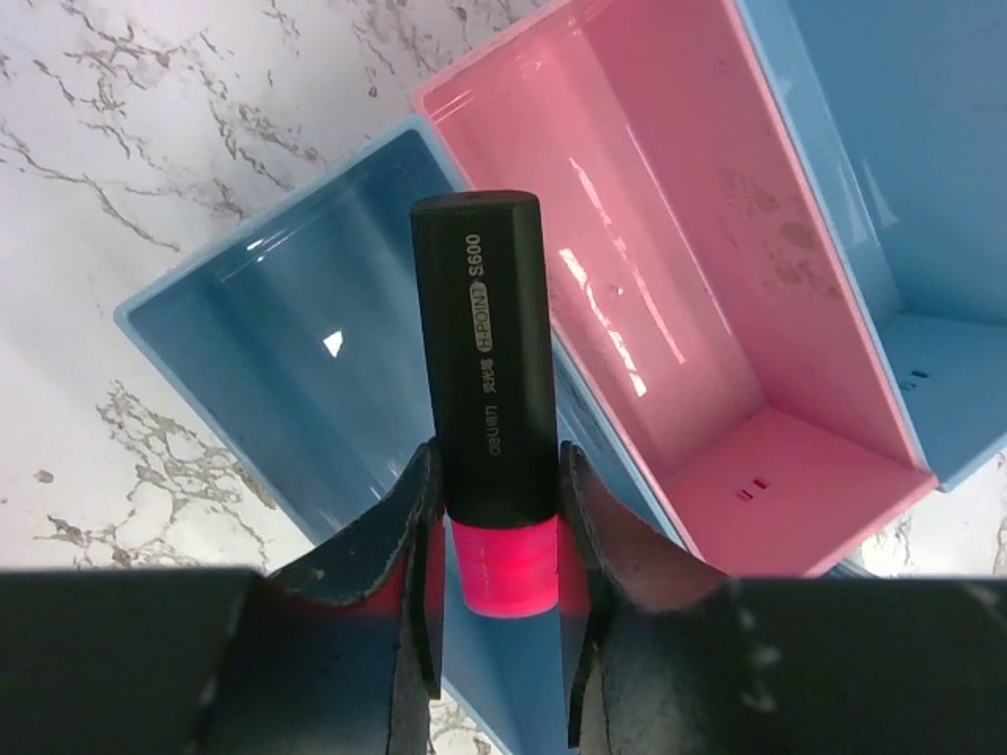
The span of the black marker along its longest direction is 9 cm.
Comparing how far the pink bin at (711, 326) and the black marker are from the camera, the nearer is the black marker.
